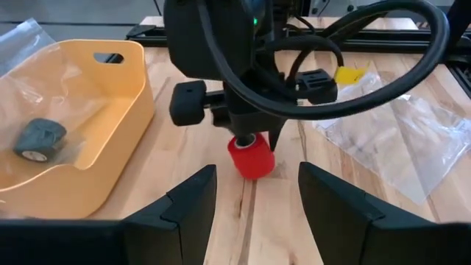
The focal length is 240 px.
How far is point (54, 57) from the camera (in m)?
0.391
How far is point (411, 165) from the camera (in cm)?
34.8
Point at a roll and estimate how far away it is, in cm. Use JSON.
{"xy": [252, 157], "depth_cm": 30.9}
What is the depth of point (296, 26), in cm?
60.9
